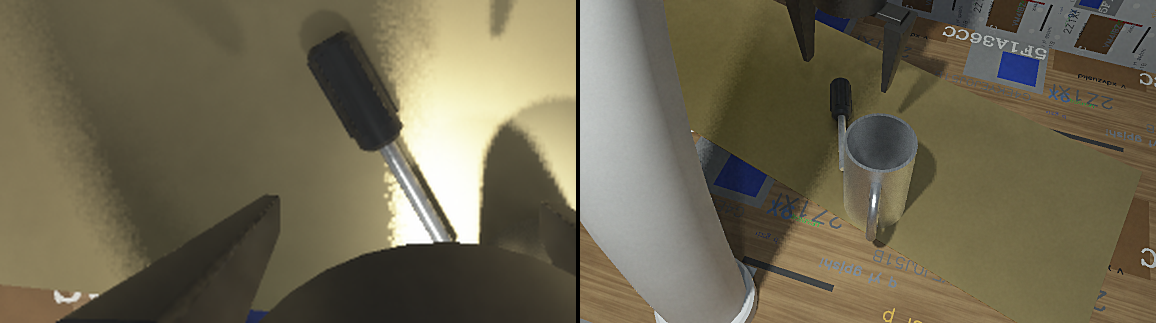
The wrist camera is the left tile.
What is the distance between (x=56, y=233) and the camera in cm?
30.7

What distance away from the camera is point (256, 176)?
27.7cm

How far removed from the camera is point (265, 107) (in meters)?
0.26

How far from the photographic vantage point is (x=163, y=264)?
0.12 meters

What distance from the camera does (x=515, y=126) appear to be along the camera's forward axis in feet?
0.80

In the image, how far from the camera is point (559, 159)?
0.24m

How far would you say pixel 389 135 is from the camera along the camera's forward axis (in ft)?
0.76

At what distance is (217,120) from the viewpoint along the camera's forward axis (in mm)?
270
